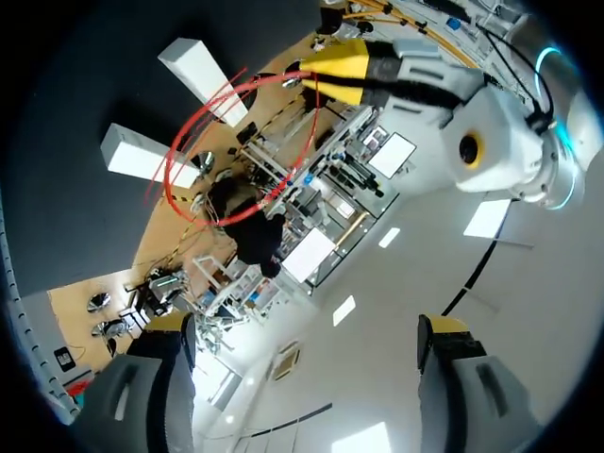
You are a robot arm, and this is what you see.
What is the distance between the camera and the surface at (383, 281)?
About 3.20 m.
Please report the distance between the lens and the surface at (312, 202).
About 3.39 m.
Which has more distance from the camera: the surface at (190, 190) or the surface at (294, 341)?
The surface at (294, 341).
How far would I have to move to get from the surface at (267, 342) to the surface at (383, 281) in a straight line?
About 3.68 m.
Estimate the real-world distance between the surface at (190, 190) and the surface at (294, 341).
About 4.15 m.
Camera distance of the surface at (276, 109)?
About 1.87 m.
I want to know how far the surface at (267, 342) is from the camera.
About 4.85 m.
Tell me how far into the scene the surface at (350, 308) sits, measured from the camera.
About 3.49 m.
